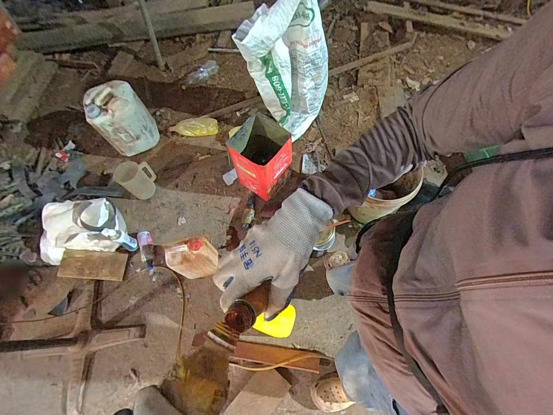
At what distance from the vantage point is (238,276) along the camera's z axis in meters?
0.290

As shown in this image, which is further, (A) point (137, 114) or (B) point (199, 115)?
(B) point (199, 115)

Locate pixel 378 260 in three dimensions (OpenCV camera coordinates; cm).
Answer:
(14.9, 7.7, 39.2)

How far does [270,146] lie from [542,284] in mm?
1405

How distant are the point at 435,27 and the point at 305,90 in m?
1.457

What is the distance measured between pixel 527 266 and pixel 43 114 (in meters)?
2.436

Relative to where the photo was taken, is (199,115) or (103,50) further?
(103,50)

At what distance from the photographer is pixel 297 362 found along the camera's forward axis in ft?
3.581

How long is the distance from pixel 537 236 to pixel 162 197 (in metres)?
1.569

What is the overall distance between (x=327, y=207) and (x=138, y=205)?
144.0 centimetres

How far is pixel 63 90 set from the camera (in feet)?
6.078

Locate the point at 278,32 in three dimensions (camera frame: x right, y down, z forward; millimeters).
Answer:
(8, -736, 1126)

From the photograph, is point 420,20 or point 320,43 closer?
point 320,43

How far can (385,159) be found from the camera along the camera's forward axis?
1.034 feet

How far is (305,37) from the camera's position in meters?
1.190

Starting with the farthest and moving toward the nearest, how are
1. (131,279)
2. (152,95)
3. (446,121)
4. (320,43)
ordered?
(152,95), (131,279), (320,43), (446,121)

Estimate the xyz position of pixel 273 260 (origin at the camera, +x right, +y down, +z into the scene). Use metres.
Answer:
(-0.003, 0.056, 0.284)

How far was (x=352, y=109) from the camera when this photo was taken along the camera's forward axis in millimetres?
1745

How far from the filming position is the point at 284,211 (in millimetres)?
308

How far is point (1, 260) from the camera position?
1.401 m

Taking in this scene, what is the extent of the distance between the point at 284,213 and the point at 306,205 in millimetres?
30

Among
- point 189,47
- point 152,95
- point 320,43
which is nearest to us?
point 320,43

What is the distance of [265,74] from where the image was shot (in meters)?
1.327
